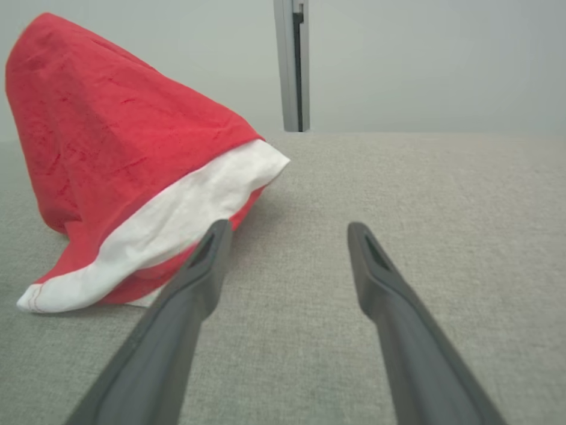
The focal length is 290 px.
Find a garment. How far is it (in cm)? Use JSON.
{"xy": [119, 157], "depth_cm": 16.7}
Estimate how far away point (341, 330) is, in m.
0.168
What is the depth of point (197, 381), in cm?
15.2
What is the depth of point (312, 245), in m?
0.219
